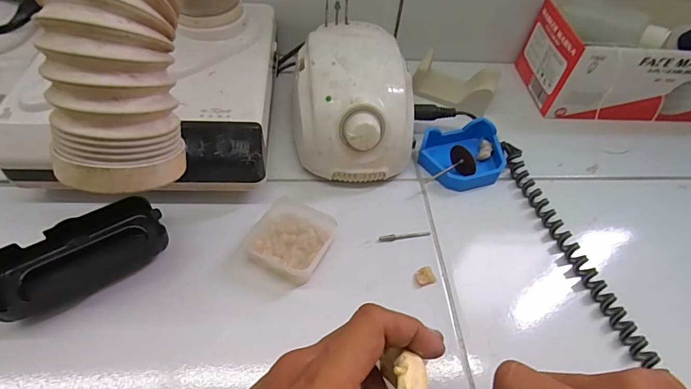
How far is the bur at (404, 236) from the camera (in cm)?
33.0
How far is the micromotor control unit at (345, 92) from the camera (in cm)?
36.9
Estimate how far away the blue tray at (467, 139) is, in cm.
37.7
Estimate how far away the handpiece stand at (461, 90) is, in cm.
44.4
